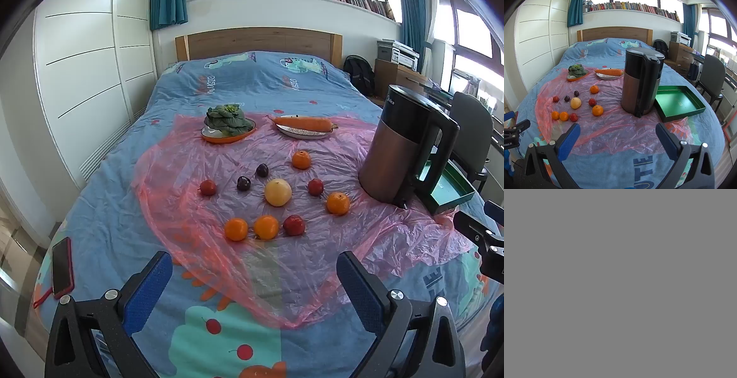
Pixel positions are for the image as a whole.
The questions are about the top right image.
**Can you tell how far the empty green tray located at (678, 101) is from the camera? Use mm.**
It's roughly 390 millimeters from the lens.

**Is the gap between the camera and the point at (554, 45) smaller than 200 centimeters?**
yes

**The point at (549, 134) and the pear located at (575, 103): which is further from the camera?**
Farther: the pear located at (575, 103)

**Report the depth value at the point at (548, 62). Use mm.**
Roughly 1025 millimeters from the viewpoint.

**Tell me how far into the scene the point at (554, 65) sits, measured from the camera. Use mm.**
1206 millimeters, roughly.

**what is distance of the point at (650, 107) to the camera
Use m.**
That's 0.336 meters.

